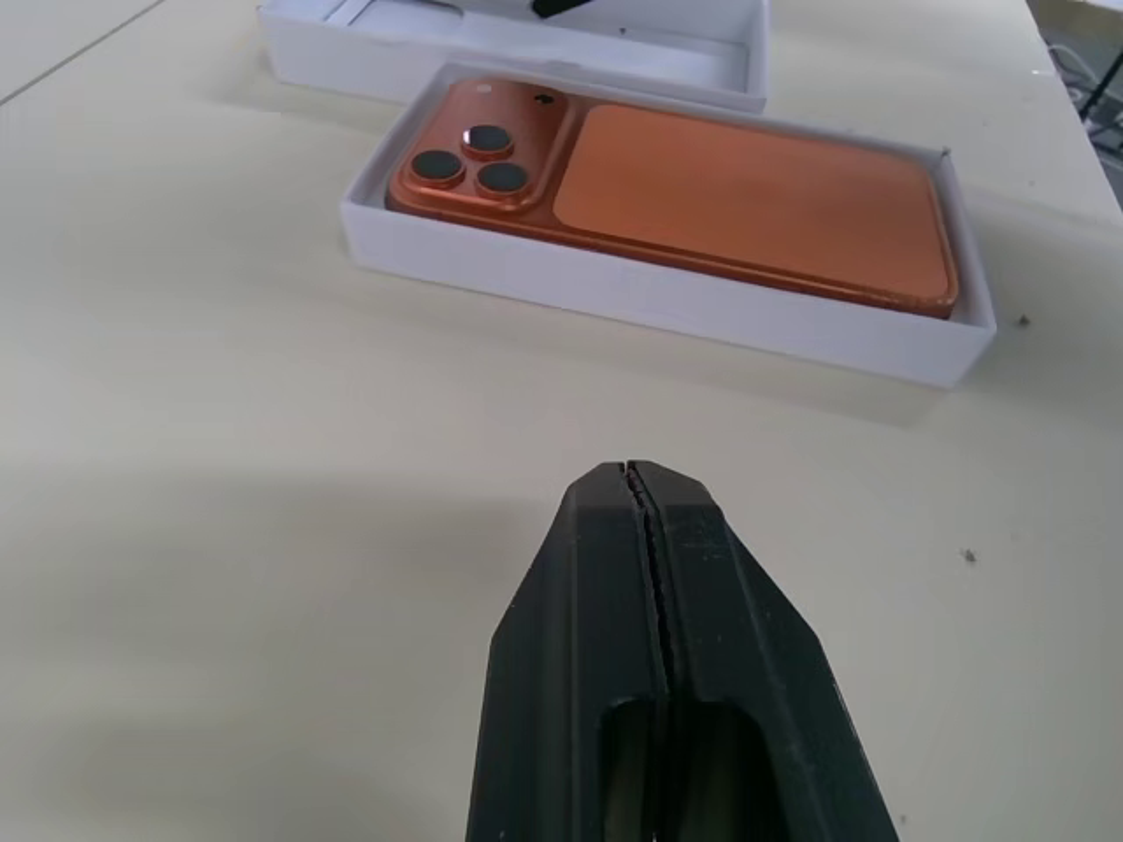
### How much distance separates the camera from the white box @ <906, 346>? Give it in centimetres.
That's 17.7cm.

